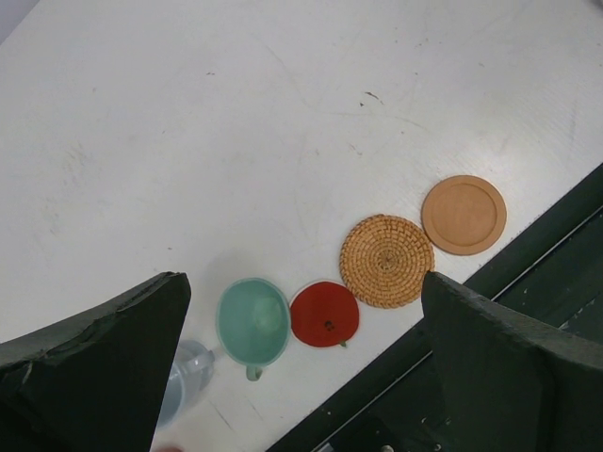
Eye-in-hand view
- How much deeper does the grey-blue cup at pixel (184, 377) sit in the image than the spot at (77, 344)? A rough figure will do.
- 34 centimetres
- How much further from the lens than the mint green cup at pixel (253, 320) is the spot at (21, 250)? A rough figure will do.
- 10 centimetres
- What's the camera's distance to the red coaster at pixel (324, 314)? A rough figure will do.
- 49 centimetres
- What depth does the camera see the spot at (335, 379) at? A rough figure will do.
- 48 centimetres
